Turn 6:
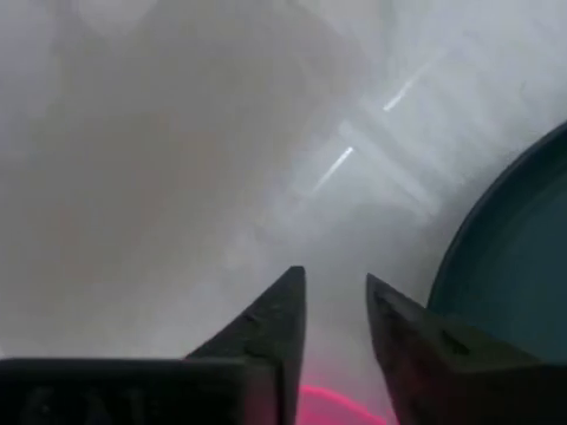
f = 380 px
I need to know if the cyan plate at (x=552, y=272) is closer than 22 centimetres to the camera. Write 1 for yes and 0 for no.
1

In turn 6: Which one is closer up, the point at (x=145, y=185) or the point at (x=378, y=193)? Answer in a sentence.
Of the point at (x=145, y=185) and the point at (x=378, y=193), the camera is closer to the point at (x=378, y=193).

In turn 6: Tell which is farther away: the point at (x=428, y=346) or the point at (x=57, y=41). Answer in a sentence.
Of the point at (x=428, y=346) and the point at (x=57, y=41), the one with the larger depth is the point at (x=57, y=41).

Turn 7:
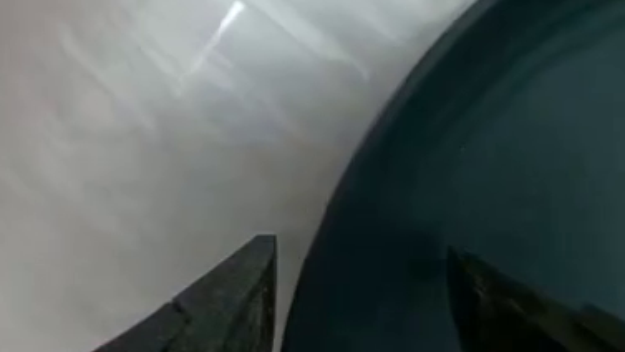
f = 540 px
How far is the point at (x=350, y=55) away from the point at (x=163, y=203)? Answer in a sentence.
In the real scene, the point at (x=350, y=55) and the point at (x=163, y=203) are separated by 5.0 centimetres, point to point.

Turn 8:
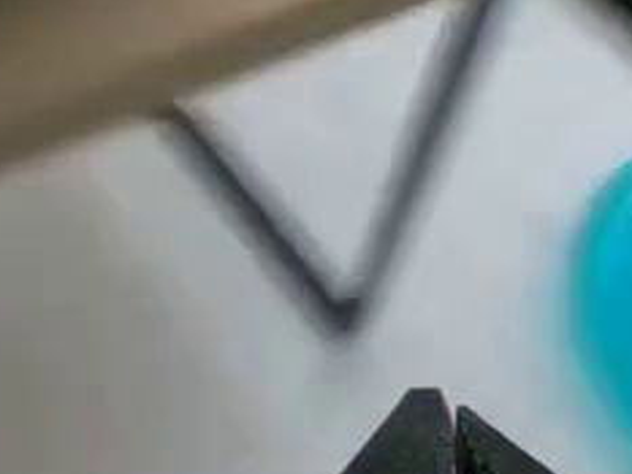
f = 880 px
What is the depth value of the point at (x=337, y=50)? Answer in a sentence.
The camera is separated from the point at (x=337, y=50) by 32.3 centimetres.

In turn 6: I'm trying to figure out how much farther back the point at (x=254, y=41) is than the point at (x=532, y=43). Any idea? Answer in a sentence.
From the viewpoint, the point at (x=254, y=41) is farther than the point at (x=532, y=43) by approximately 2.7 centimetres.

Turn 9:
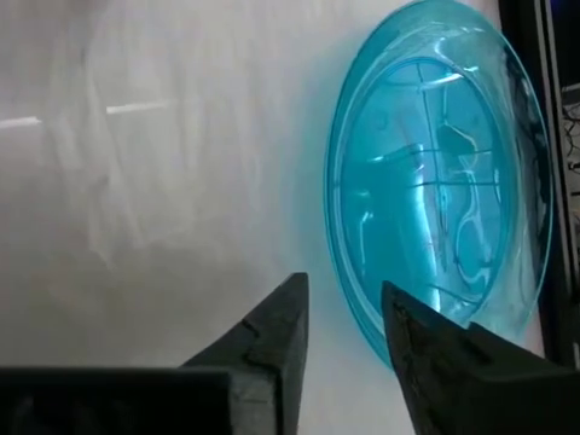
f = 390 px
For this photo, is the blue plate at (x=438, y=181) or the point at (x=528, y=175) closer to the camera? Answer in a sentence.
Of the blue plate at (x=438, y=181) and the point at (x=528, y=175), the shallower in depth is the blue plate at (x=438, y=181).

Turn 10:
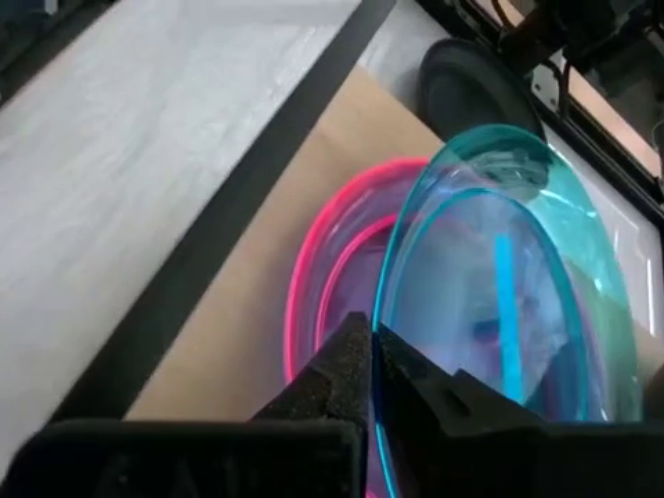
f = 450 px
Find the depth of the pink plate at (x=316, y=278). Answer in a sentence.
From the viewpoint of this photo, the pink plate at (x=316, y=278) is 14.6 centimetres away.

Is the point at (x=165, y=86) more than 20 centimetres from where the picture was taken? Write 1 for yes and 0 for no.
1

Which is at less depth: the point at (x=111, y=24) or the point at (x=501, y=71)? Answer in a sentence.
Measured from the camera, the closer of the point at (x=111, y=24) and the point at (x=501, y=71) is the point at (x=111, y=24).

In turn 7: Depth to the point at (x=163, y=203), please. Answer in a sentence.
The camera's distance to the point at (x=163, y=203) comes out to 11.3 centimetres.

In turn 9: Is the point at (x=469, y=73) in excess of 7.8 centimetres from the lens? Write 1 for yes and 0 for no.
1

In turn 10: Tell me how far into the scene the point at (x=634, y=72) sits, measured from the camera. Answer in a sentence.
The picture puts the point at (x=634, y=72) at a depth of 247.6 centimetres.

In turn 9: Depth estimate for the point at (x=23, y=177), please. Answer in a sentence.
The camera sees the point at (x=23, y=177) at a depth of 8.6 centimetres.

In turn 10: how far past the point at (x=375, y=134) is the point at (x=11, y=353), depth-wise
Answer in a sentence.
The point at (x=11, y=353) sits deeper in the scene than the point at (x=375, y=134), by 3.1 centimetres.

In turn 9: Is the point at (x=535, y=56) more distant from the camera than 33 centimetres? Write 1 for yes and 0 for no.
0

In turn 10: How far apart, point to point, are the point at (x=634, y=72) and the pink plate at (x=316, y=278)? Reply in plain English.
Straight-line distance, the point at (x=634, y=72) to the pink plate at (x=316, y=278): 302.5 centimetres.

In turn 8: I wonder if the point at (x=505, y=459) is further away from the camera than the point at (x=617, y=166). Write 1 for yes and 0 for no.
0

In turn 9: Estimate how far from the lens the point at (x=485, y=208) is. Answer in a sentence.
The camera's distance to the point at (x=485, y=208) comes out to 18.8 centimetres.

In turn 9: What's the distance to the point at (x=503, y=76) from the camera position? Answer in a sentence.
From the lens, the point at (x=503, y=76) is about 18.7 centimetres away.

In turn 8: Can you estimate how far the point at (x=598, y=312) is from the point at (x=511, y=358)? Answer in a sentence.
Measured in 3D, the distance from the point at (x=511, y=358) to the point at (x=598, y=312) is 3.7 centimetres.

